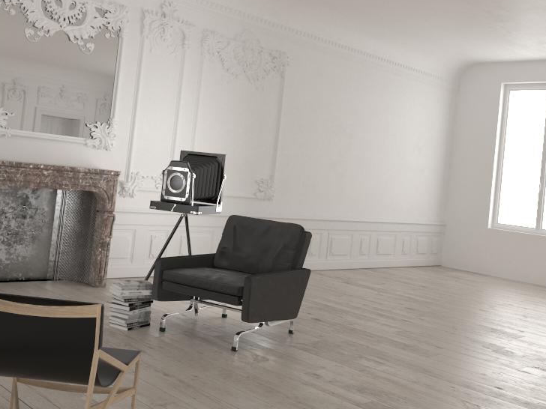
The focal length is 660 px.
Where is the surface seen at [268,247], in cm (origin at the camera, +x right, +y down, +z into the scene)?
(-4, 38, 588)

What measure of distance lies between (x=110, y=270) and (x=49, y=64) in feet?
7.85

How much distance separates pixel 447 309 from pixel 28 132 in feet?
16.7

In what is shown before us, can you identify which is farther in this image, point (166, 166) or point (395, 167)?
point (395, 167)

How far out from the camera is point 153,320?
5924 millimetres

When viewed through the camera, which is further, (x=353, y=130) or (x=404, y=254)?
(x=404, y=254)

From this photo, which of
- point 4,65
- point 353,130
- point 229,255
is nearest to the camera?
point 229,255

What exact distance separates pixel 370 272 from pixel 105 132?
497cm

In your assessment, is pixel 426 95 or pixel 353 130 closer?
pixel 353 130

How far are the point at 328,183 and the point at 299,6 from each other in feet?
8.88

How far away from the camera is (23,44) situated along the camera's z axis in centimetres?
673

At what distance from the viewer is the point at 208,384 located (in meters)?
4.34

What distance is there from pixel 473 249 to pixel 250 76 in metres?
5.67

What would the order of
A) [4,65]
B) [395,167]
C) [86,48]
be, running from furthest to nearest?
[395,167] > [86,48] > [4,65]

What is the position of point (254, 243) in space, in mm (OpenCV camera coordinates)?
(-162, 347, 5961)

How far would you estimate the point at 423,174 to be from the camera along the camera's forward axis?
11.8 m

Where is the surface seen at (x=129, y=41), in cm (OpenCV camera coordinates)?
(-165, -187, 754)

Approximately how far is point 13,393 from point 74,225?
3973 mm

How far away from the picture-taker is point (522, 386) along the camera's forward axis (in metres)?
5.00

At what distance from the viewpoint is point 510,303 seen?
8870mm

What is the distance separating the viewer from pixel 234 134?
28.7ft

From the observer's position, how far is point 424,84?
11607mm

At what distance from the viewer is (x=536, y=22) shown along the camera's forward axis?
8.81 metres
